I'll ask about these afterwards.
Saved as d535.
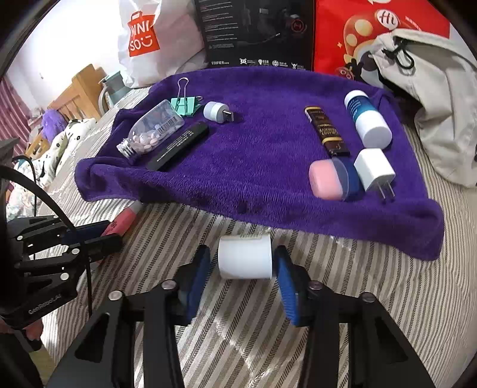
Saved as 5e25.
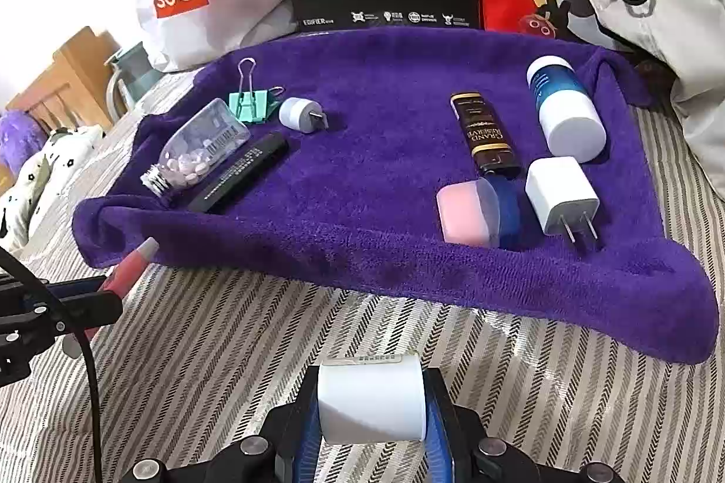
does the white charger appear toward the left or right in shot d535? right
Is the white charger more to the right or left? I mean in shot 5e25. right
